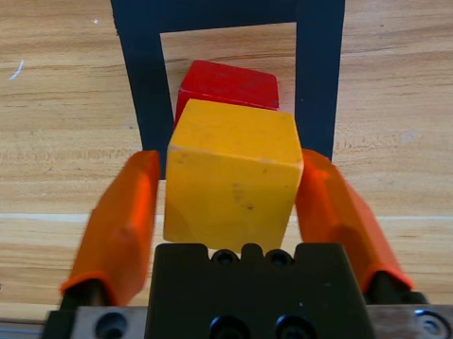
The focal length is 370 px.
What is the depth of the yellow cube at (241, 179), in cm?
11.4
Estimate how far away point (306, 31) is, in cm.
16.5
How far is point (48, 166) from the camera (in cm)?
22.0
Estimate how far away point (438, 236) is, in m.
0.21
